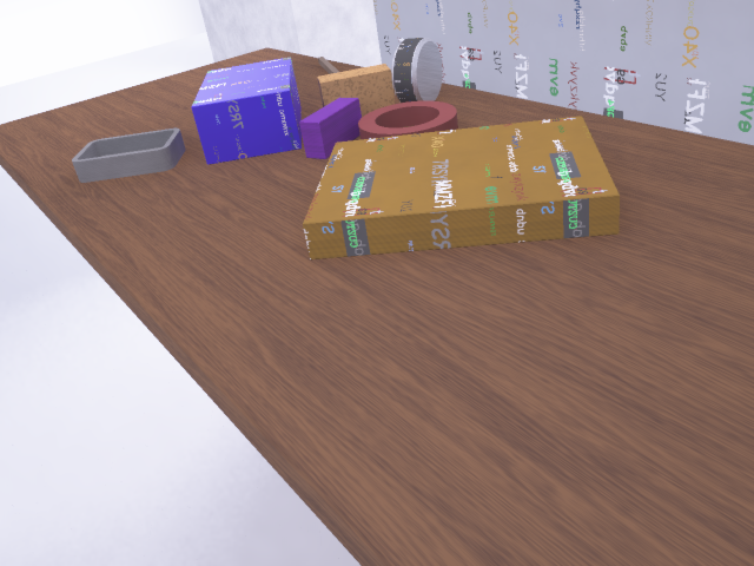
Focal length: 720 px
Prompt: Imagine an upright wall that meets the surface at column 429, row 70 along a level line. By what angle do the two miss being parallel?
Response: 0 degrees.

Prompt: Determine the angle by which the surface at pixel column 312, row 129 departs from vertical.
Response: 1 degree.

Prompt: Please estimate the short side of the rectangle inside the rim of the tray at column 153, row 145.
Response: 6.9 cm.

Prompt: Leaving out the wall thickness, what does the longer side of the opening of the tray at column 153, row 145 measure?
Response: 10.8 cm.

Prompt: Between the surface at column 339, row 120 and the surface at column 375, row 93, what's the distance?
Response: 10.9 cm.

